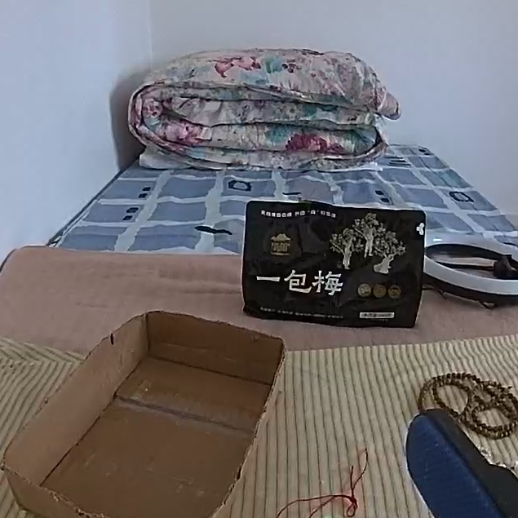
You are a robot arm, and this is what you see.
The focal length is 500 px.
### The black snack bag — how wide is it in reality? In cm, please. No need to be exact.
15

### Is the black snack bag or is the cardboard box @ (135,452) the farther one from the camera?
black snack bag

### What is the true length of the black snack bag, not its size in pixels? In cm, please. No need to be exact.
23

### Based on this photo, what's the distance between the cardboard box @ (135,452) and the black snack bag @ (316,261)? In cm, please. No need to be exact.
33

